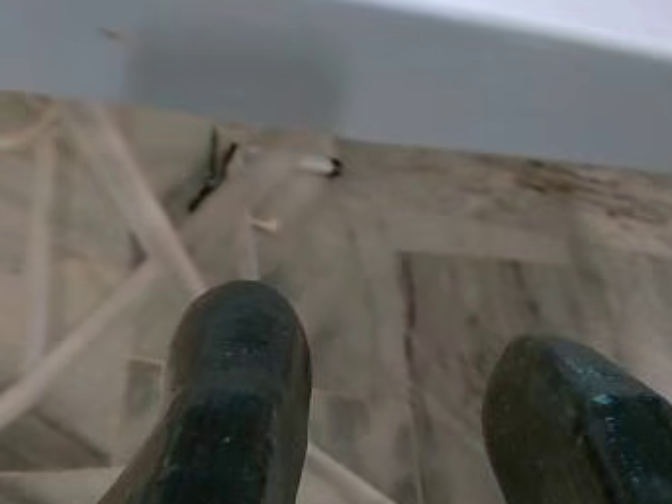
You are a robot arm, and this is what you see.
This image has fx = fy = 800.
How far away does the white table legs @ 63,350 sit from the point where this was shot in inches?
28.4 inches
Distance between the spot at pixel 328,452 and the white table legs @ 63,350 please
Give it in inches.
13.8 inches
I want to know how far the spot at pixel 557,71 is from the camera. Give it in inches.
7.8 inches
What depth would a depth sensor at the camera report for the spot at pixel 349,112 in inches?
7.7 inches
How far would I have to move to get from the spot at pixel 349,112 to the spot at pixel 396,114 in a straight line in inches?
0.5 inches
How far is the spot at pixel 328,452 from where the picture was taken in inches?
36.8 inches
